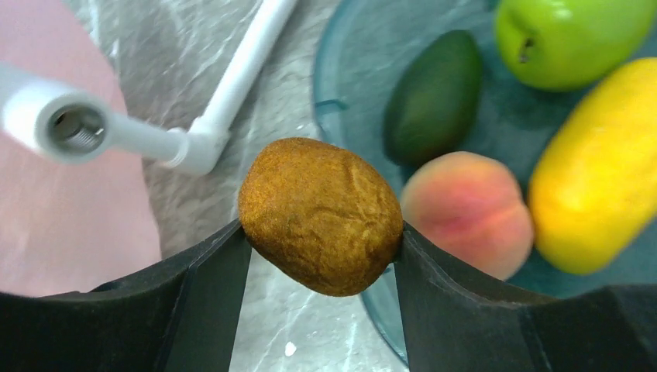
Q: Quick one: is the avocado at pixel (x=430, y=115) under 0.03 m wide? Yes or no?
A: No.
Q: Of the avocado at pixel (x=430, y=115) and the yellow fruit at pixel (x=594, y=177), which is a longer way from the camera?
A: The avocado is deeper.
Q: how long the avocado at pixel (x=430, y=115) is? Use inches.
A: Best guess, 3.7 in.
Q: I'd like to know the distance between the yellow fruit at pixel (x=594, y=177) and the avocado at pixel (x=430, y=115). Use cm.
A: roughly 9.0 cm
